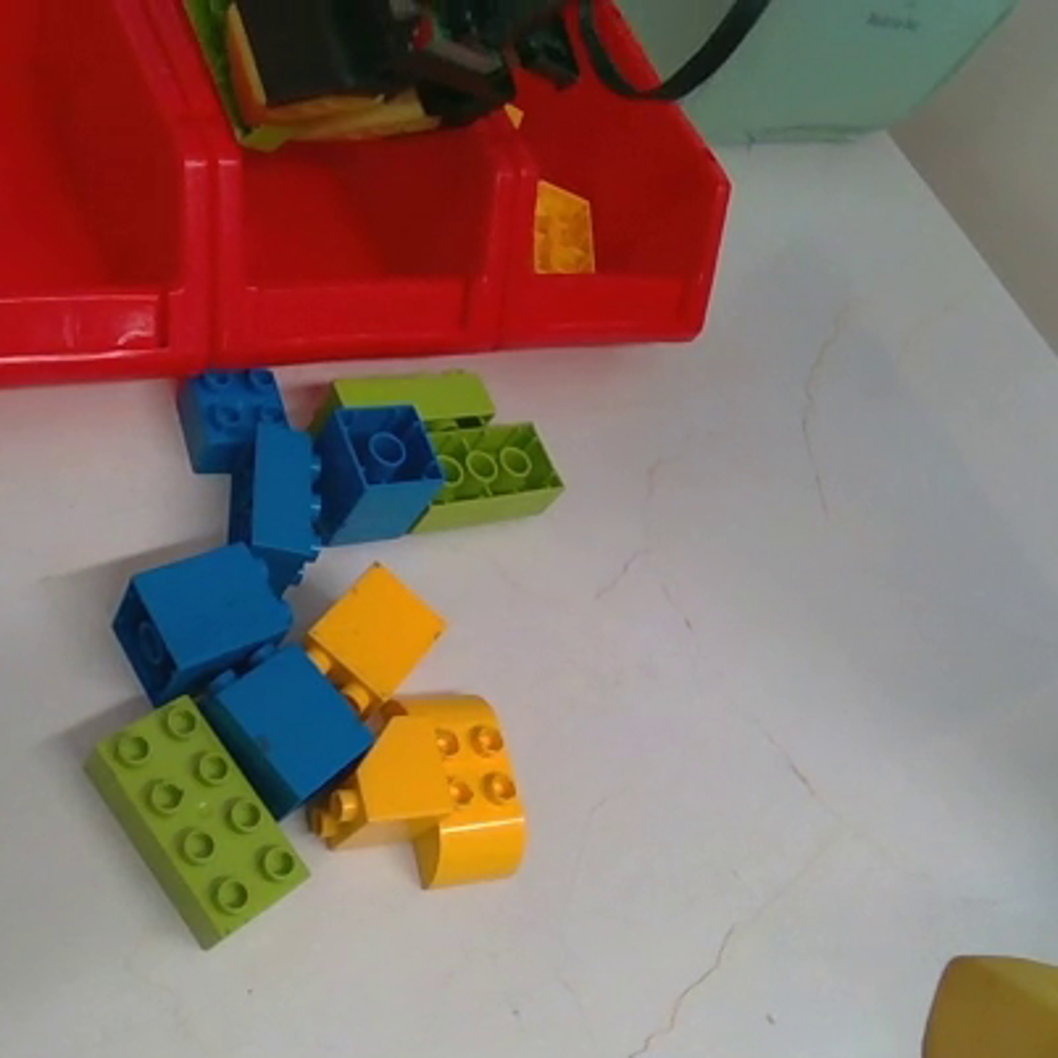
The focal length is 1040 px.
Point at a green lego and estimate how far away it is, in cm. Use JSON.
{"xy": [498, 472], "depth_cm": 37.9}
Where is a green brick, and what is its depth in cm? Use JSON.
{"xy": [164, 775], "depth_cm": 28.4}
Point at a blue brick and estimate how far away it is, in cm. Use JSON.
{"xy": [193, 617], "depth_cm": 29.7}
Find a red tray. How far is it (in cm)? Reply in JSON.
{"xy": [17, 198], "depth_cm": 37.3}
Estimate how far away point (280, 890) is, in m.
0.28
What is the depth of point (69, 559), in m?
0.32
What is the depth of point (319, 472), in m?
0.34
